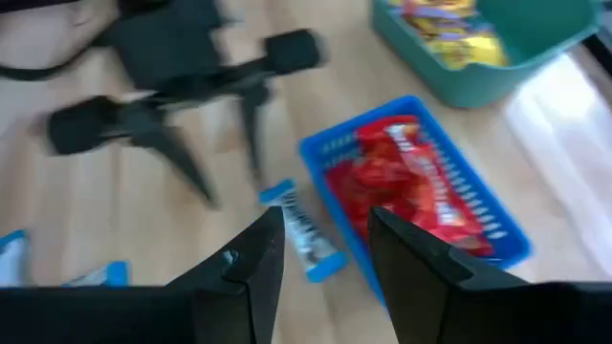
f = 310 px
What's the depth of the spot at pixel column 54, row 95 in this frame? 352 millimetres
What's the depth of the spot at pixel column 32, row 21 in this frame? 403 millimetres
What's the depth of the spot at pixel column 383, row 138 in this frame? 266 millimetres
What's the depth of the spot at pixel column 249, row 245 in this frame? 75 millimetres
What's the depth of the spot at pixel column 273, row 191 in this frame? 290 millimetres
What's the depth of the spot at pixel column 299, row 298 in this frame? 256 millimetres
